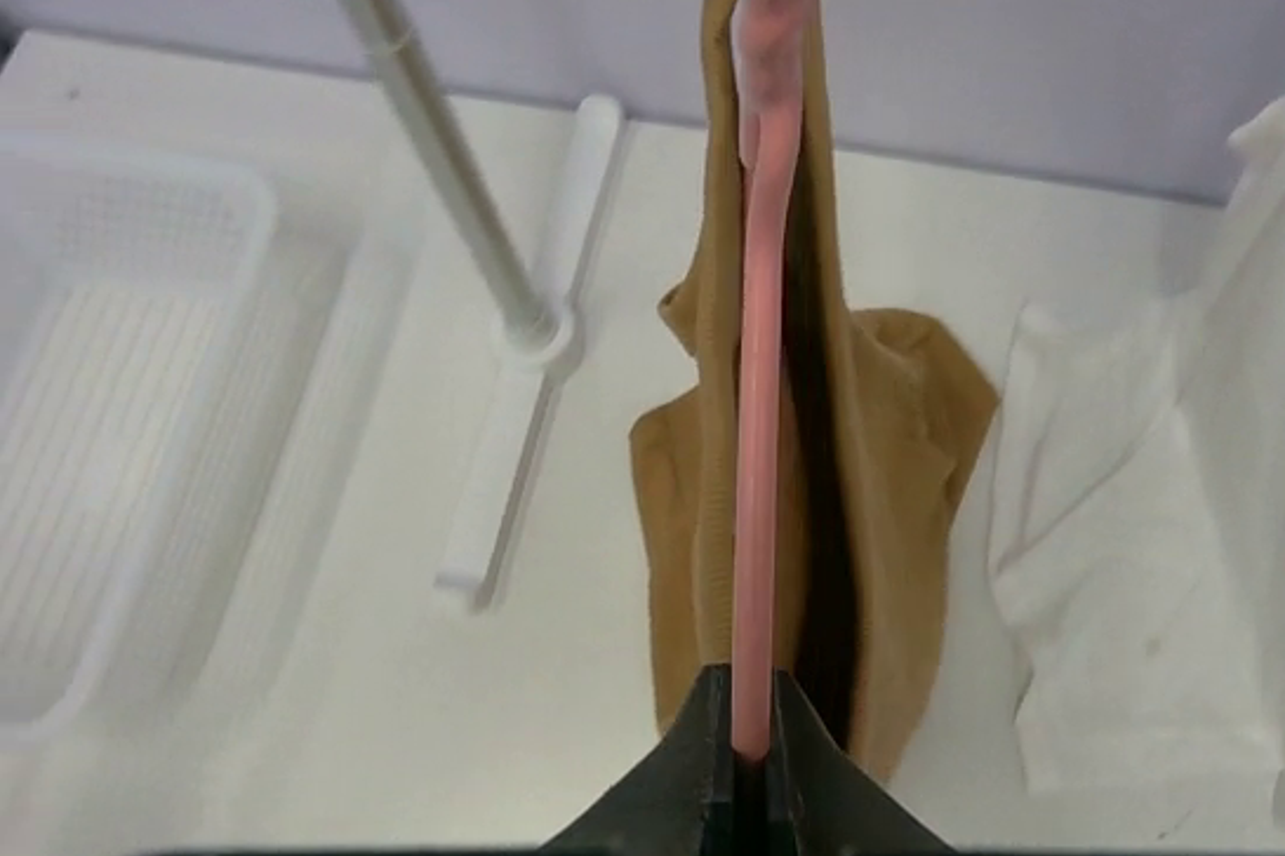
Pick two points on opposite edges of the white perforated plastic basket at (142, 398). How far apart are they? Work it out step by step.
True span: about 32.7 cm
Edges: (148, 154), (148, 699)
Span in pixels = 699 - 154 = 545 px
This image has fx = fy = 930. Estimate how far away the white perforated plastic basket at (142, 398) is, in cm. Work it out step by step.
Distance from the camera = focal length * true span / span in pixels = 930 * 32.7 / 545 = 55.8 cm
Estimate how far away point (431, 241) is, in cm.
63.4
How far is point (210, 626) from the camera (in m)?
0.564
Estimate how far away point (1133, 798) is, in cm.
50.4
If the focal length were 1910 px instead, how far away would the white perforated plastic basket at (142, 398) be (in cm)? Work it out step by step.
Distance from the camera = focal length * true span / span in pixels = 1910 * 32.7 / 545 = 114.6 cm
